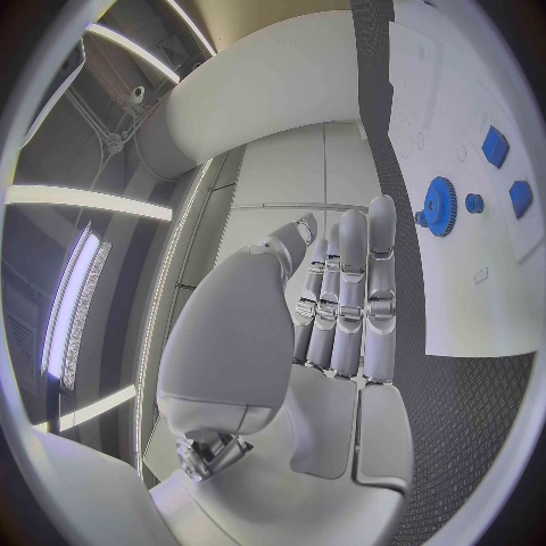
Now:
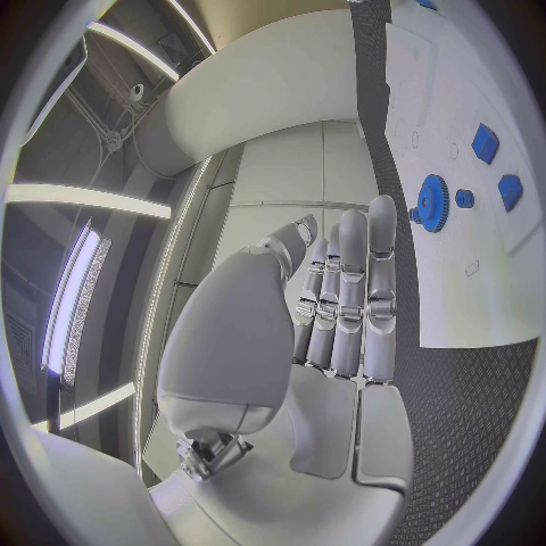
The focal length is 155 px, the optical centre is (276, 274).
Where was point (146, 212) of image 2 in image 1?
[147, 214]
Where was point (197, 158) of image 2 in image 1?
[198, 160]
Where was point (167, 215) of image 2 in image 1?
[169, 217]
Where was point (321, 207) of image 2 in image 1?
[323, 209]
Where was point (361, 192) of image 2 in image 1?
[363, 194]
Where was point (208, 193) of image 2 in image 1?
[209, 196]
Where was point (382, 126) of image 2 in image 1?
[385, 127]
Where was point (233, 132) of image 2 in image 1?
[234, 134]
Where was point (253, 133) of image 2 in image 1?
[254, 135]
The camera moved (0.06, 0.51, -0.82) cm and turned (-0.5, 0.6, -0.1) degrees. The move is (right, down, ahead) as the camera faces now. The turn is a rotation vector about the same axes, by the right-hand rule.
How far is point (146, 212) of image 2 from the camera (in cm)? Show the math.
In image 1: (147, 214)
Lens distortion: too large to triangulate
Estimated depth ≈ 102.5 cm
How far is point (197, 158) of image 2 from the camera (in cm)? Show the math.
In image 1: (198, 160)
Lens distortion: too large to triangulate
Estimated depth ≈ 132.9 cm
